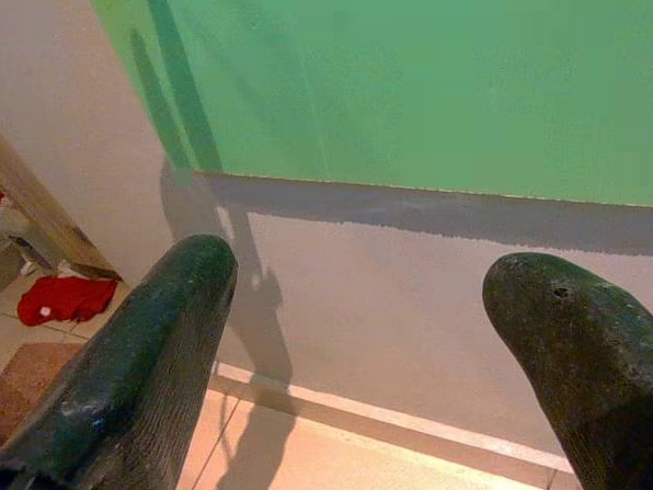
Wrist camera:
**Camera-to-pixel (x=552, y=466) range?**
62.7cm

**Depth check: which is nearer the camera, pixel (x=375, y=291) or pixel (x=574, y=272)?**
pixel (x=574, y=272)

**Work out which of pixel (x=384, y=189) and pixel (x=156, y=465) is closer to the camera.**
pixel (x=156, y=465)

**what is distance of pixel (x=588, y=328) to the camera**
7.0cm

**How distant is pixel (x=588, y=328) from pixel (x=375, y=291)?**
42.0cm

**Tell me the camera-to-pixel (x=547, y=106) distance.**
26.0cm

